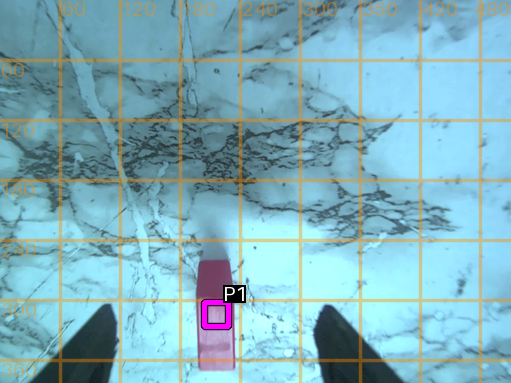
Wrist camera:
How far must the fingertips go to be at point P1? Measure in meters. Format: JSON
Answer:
{"answer_m": 0.015}
